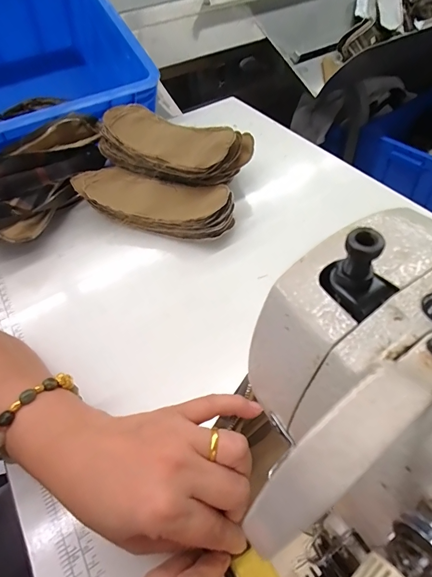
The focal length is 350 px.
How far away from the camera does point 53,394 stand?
26.5 centimetres

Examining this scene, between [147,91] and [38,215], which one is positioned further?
[147,91]

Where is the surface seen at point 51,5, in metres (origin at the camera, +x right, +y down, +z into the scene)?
(-0.331, -0.568, 0.708)

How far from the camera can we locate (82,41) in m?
0.76

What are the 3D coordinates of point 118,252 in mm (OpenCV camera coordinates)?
(-123, -46, 443)

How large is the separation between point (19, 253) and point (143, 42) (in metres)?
0.74

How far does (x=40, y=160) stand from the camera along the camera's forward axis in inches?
17.34

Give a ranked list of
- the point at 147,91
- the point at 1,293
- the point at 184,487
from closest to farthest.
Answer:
1. the point at 184,487
2. the point at 1,293
3. the point at 147,91

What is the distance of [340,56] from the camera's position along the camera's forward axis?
94.9 centimetres

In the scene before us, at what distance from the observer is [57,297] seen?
16.18 inches

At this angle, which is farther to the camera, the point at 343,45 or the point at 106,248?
the point at 343,45

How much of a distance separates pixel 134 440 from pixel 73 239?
0.31m

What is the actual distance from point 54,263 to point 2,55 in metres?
0.64

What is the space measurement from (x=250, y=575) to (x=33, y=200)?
44.0cm

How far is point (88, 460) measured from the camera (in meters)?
0.22

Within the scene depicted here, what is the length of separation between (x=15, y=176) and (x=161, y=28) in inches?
28.79

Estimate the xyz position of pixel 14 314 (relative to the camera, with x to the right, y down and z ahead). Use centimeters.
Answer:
(-22.3, 2.9, 39.1)

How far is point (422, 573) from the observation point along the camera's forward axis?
7.3 cm

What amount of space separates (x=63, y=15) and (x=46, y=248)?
1.971 ft

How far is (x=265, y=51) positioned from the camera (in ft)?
5.57

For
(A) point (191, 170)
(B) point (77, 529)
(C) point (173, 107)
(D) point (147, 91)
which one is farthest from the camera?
(C) point (173, 107)

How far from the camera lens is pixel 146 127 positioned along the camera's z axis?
51.9 centimetres

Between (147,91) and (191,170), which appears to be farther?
(147,91)
